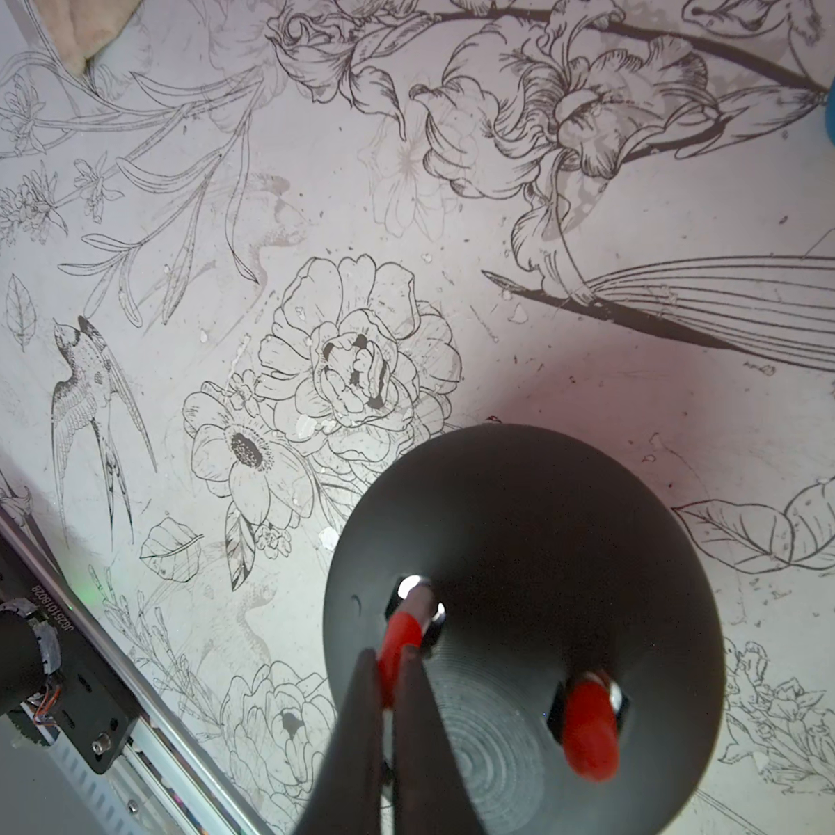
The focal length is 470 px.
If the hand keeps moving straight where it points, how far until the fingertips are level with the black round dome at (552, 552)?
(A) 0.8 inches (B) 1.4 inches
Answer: A
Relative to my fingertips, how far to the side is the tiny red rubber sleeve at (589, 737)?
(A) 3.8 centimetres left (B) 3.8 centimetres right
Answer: B
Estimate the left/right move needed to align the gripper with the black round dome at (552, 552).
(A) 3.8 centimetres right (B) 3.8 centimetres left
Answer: A
